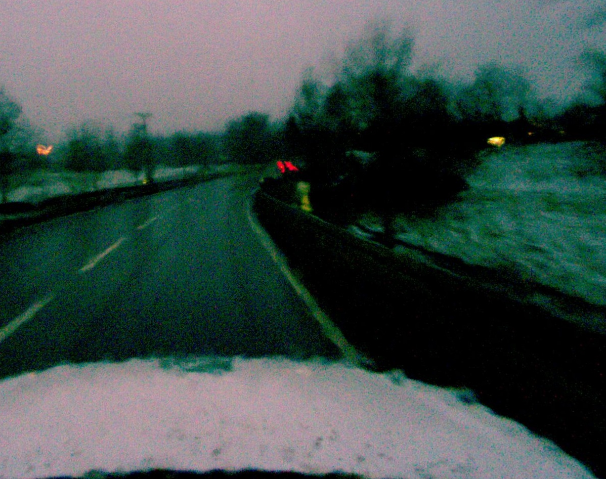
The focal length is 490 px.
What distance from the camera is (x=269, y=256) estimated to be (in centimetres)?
961

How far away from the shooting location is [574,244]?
2633cm

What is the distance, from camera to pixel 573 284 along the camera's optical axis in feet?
64.3

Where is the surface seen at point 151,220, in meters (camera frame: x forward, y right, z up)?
(15.37, -4.95, 0.53)

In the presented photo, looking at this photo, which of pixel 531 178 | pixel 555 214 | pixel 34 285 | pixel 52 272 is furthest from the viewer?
pixel 531 178

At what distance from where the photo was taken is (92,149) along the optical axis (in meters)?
33.3

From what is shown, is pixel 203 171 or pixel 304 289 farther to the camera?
pixel 203 171

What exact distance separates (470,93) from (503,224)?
15.9 meters

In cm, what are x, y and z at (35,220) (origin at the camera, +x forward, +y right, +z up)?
(1530, -910, 52)

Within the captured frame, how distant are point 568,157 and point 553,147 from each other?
1.87m

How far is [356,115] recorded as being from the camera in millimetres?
18715

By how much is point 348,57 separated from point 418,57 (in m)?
2.62

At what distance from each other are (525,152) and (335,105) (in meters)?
43.4

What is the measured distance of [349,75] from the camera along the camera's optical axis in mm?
18465

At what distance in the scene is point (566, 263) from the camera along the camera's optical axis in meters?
22.7

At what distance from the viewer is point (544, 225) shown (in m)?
31.5

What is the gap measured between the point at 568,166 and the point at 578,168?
0.92 metres

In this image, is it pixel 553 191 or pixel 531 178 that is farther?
pixel 531 178

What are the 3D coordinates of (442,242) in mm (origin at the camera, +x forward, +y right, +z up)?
(26628, 6483, -2)

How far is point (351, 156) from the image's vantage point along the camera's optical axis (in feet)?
67.0

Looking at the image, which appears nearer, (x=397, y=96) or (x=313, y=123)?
(x=397, y=96)

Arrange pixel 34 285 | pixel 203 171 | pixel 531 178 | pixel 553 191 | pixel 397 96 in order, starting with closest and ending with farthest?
pixel 34 285, pixel 397 96, pixel 553 191, pixel 531 178, pixel 203 171

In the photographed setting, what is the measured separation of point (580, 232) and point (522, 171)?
26.7 meters
